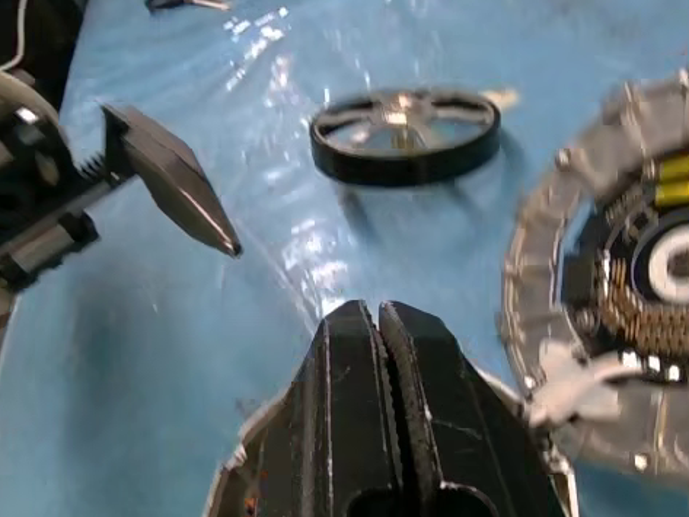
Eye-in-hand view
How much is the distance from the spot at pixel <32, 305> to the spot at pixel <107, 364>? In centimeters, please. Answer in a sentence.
As the crow flies, the spot at pixel <32, 305> to the spot at pixel <107, 364> is 9.1 cm.
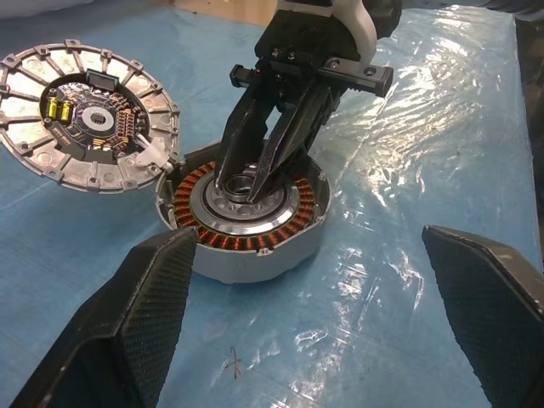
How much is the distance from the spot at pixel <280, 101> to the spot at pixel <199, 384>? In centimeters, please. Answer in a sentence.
As the crow flies, the spot at pixel <280, 101> to the spot at pixel <199, 384> is 15.4 cm.
